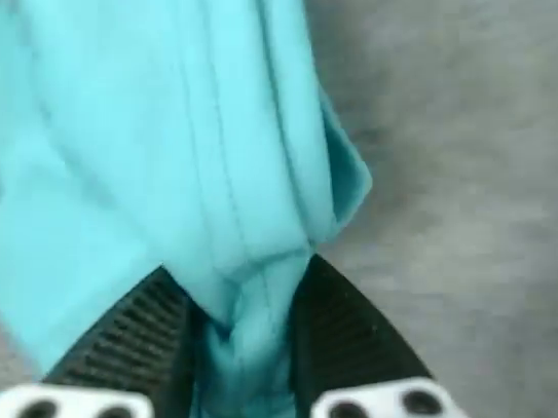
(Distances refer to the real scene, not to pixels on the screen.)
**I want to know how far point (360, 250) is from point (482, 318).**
5.3 centimetres.

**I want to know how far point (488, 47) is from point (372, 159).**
4.9 centimetres.

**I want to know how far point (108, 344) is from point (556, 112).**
14.6 centimetres.

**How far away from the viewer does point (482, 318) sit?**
17.8 centimetres.

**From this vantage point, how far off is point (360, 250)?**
17.2 centimetres.

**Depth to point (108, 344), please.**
9.1 centimetres.

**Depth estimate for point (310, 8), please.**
14.3 centimetres.

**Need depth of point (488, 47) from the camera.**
14.4 centimetres.

